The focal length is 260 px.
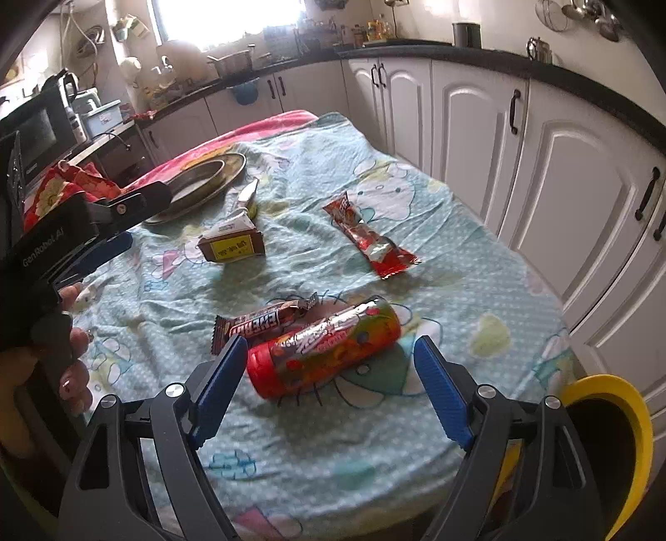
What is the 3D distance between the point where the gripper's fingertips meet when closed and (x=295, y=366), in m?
0.025

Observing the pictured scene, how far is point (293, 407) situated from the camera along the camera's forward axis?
137 millimetres

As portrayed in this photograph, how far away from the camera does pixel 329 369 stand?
13.6 centimetres

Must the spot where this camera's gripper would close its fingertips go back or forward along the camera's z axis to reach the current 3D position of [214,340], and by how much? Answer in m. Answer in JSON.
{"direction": "forward", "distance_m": 0.039}

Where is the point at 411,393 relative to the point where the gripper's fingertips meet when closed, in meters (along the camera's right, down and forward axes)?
(0.046, 0.034, 0.003)

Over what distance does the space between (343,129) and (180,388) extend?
18.57 inches

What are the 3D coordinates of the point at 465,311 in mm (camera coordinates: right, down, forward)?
(94, 27, 160)

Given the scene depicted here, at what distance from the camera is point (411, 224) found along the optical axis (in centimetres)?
22.5

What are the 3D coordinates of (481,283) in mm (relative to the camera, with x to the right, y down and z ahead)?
(116, 8, 172)

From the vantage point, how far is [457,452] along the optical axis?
102 millimetres

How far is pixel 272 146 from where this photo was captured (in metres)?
0.401

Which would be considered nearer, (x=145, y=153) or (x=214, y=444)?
(x=214, y=444)

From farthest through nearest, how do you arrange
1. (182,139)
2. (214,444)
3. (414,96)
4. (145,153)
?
1. (182,139)
2. (145,153)
3. (414,96)
4. (214,444)

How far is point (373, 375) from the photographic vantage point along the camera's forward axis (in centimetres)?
14.2

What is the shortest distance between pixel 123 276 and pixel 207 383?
0.945 feet

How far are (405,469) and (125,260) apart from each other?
0.396 m

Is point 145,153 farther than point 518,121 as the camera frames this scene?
Yes

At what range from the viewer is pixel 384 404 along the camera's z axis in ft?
0.430

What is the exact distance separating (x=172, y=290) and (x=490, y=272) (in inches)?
11.42

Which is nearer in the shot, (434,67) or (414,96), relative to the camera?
(434,67)

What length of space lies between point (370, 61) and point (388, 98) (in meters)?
0.231

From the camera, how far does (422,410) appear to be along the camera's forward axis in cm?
12.4

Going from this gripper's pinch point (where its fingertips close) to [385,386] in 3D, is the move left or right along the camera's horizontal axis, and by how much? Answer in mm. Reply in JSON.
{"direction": "right", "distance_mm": 31}

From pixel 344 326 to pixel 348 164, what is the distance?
0.811 feet

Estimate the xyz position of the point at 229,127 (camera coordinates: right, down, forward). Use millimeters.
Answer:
(-599, -858, 1248)

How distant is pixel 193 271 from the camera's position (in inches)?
9.12

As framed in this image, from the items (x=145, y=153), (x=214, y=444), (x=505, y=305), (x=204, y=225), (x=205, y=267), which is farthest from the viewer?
(x=145, y=153)
